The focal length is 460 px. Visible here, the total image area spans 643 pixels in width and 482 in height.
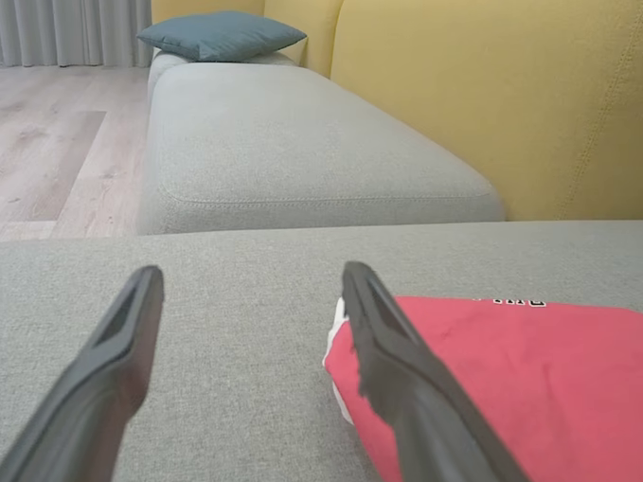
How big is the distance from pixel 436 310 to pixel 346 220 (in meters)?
0.378

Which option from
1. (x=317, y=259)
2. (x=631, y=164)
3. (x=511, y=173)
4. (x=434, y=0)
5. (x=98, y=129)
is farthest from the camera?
(x=98, y=129)

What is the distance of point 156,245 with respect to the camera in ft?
1.425

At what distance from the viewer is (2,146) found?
5.298 ft

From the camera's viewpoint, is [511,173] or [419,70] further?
[419,70]

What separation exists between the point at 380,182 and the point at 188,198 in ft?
0.933

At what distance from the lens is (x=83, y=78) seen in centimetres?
284.3

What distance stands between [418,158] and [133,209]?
0.845 m

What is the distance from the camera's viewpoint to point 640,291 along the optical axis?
43.3 cm

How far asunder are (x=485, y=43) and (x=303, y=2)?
121.7cm

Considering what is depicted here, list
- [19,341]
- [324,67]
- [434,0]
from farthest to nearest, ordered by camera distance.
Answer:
1. [324,67]
2. [434,0]
3. [19,341]

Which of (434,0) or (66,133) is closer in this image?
(434,0)

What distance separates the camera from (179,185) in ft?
2.120

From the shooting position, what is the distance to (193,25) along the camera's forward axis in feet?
5.414

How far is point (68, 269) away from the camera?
0.377 meters

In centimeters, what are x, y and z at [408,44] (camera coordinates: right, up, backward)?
(20.4, 47.0, -113.6)

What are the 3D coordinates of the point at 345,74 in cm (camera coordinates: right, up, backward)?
(7.3, 53.4, -150.4)

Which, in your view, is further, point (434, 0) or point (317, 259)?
point (434, 0)

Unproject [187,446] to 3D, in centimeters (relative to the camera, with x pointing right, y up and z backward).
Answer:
(-7.1, -11.1, -24.0)

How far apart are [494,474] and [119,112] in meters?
2.450

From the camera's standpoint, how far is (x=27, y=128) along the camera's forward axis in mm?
1830

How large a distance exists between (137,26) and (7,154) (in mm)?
2119

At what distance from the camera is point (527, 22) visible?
2.574 feet
